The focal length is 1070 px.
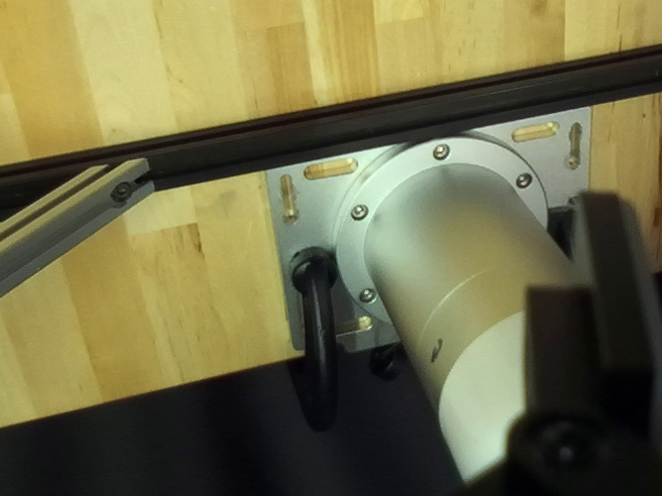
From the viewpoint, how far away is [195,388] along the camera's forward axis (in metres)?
0.951

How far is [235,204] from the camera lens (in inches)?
22.93

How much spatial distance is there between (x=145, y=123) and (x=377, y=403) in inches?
16.62

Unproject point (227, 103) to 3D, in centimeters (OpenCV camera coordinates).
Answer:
(-5.1, -7.3, 55.5)

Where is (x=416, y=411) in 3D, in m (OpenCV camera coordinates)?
(0.072, 0.137, 0.890)

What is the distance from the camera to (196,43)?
53.6 centimetres

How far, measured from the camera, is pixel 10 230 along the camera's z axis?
48.9 centimetres

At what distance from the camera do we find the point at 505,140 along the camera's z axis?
0.594 metres

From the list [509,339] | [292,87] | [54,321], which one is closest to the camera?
[509,339]

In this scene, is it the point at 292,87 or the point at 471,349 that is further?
the point at 292,87

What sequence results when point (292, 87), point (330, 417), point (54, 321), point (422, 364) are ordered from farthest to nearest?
point (330, 417) > point (54, 321) > point (292, 87) > point (422, 364)

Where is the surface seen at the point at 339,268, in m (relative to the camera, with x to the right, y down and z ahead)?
(0.006, 0.012, 0.613)

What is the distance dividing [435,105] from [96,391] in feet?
0.819

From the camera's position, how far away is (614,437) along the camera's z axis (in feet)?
0.325

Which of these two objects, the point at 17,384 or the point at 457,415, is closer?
the point at 457,415

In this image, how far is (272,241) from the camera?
1.967ft

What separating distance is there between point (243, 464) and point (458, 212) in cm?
43.2

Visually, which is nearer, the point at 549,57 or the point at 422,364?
the point at 422,364

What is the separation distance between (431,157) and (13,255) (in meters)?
0.206

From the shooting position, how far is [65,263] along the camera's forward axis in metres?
0.580

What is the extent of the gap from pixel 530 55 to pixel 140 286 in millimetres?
246

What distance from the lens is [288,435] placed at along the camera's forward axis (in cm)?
88.9

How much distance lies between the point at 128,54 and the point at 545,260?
0.730 ft
